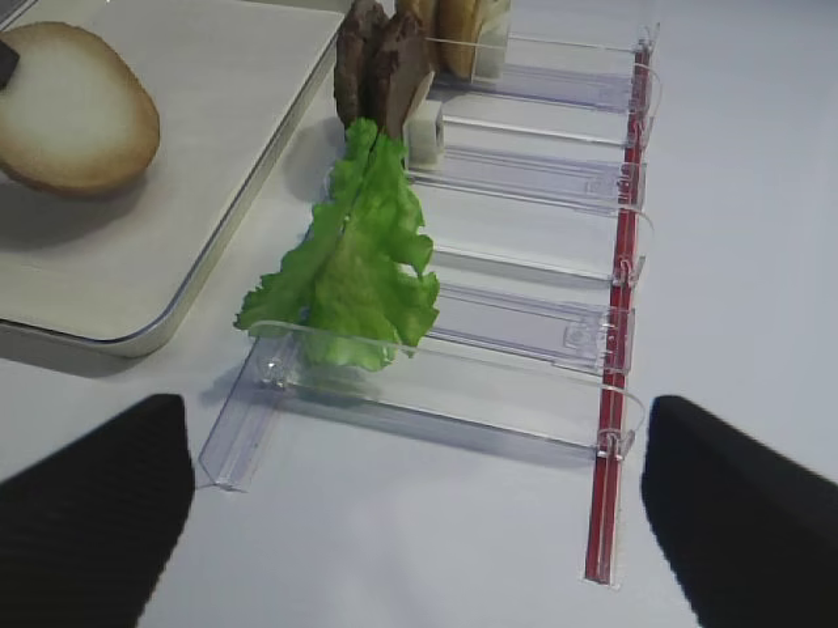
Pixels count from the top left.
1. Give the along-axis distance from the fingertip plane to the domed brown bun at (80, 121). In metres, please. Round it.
approximately 0.25 m
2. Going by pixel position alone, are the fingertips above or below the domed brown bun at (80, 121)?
below
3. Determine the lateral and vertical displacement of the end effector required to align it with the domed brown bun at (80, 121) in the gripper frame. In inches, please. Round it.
7 in to the left, 1 in up
